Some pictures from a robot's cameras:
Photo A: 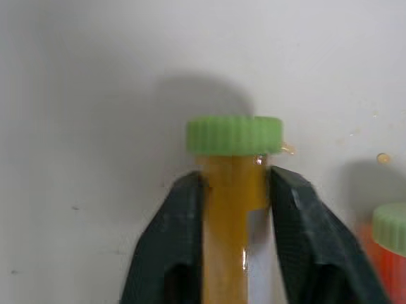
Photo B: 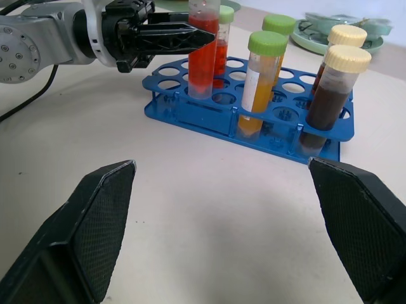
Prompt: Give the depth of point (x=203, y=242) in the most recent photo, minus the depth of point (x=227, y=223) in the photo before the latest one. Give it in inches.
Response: 3.9 inches

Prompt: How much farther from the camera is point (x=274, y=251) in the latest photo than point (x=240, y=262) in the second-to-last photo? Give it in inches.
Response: 3.7 inches

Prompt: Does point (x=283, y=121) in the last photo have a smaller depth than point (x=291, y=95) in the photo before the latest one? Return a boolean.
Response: false

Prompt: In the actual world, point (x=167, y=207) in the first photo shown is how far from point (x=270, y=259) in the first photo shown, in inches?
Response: approximately 2.0 inches

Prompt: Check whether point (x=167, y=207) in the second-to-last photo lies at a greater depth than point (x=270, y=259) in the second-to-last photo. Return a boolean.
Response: false

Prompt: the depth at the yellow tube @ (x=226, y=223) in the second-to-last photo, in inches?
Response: approximately 3.8 inches

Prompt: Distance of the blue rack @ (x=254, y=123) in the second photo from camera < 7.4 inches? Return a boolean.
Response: false

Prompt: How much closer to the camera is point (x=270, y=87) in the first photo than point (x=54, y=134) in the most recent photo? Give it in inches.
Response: 6.8 inches

